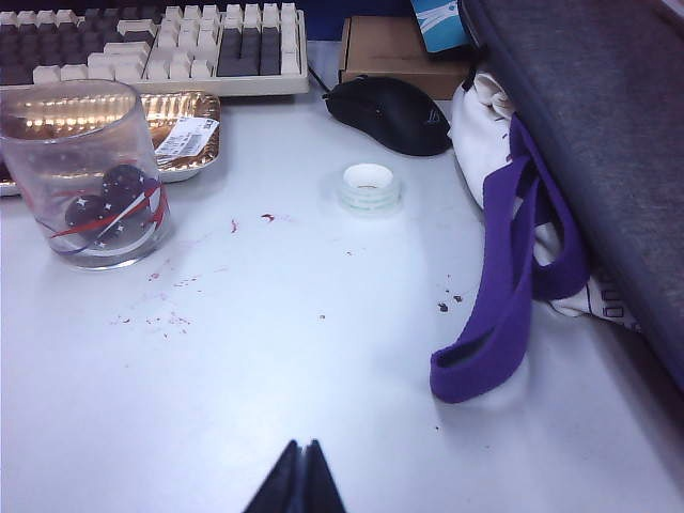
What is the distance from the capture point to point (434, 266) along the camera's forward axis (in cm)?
30.5

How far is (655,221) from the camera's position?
0.755 ft

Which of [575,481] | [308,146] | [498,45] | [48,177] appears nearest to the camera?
[575,481]

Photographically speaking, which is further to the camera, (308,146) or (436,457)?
(308,146)

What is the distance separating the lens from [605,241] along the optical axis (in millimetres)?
232

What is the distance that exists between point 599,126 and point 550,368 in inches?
5.39

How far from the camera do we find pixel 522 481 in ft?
0.674

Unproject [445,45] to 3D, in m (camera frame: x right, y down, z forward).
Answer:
(0.093, -0.201, 0.469)

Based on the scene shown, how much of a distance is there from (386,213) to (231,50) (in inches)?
9.93

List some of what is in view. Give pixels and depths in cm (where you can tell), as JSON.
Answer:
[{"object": "glass", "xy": [64, 128]}, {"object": "mouse", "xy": [390, 112], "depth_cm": 40.8}]

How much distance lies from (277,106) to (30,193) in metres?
0.260

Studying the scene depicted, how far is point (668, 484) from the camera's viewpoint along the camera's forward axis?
0.204 metres

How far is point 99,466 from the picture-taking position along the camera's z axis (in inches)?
8.19

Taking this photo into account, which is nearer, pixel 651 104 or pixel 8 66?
pixel 651 104

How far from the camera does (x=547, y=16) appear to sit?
1.137 feet

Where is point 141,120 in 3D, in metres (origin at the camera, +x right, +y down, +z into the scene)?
(-0.119, -0.077, 0.280)

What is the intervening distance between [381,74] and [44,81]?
0.305 m

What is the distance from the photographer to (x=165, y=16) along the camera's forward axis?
1.721ft
